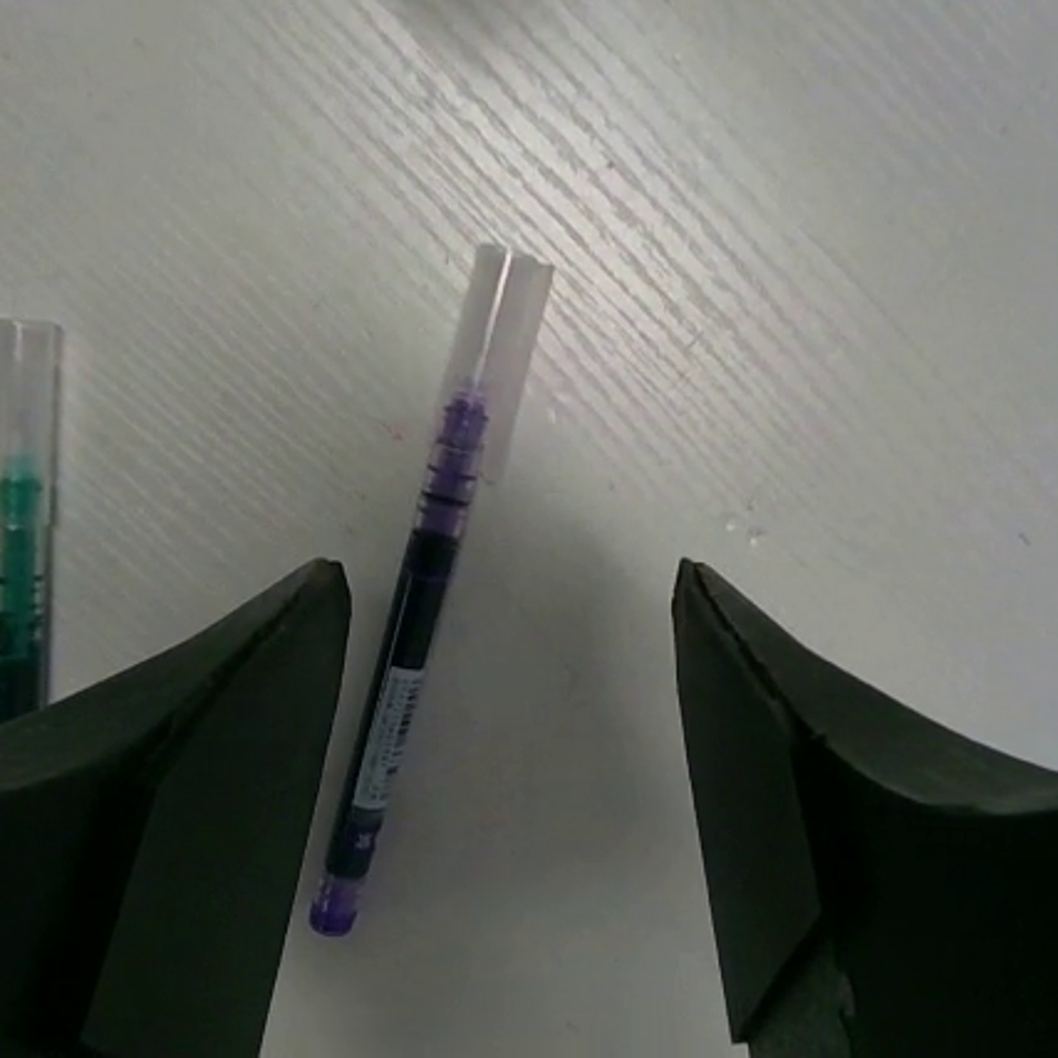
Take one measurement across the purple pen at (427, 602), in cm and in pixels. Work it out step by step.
Actual size ≈ 14.1 cm
Edges: (342, 933), (517, 254)
Apparent size = √((517 - 342)² + (933 - 254)²) = 701 px
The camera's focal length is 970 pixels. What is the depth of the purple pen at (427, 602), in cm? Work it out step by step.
Distance = focal length × actual size / apparent size = 970 × 14.1 / 701 = 19.5 cm
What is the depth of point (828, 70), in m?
0.188
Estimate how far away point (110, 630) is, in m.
0.193
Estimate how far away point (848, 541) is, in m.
0.199
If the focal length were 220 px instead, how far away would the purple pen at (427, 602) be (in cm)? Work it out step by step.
Distance = focal length × actual size / apparent size = 220 × 14.1 / 701 = 4.4 cm
